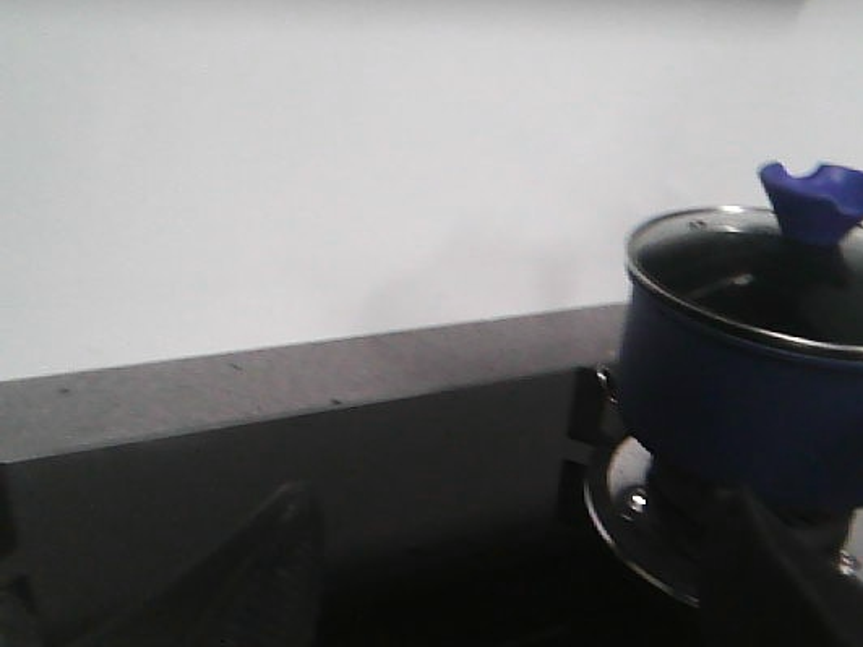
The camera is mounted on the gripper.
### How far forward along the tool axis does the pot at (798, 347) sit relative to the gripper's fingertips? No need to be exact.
That'd be 20 cm.

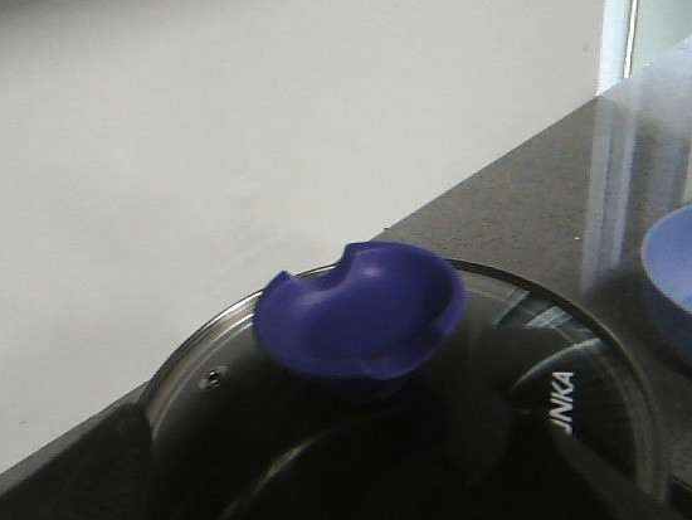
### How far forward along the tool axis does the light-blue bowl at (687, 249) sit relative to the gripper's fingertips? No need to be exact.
That'd be 29 cm.

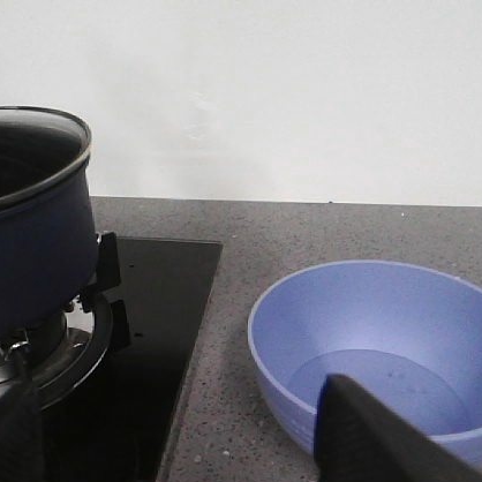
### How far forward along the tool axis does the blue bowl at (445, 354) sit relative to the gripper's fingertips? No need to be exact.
That'd be 21 cm.

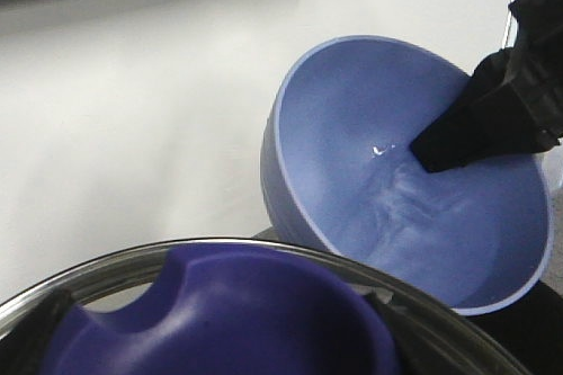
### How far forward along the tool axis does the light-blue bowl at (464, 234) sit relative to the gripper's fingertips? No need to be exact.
That'd be 18 cm.

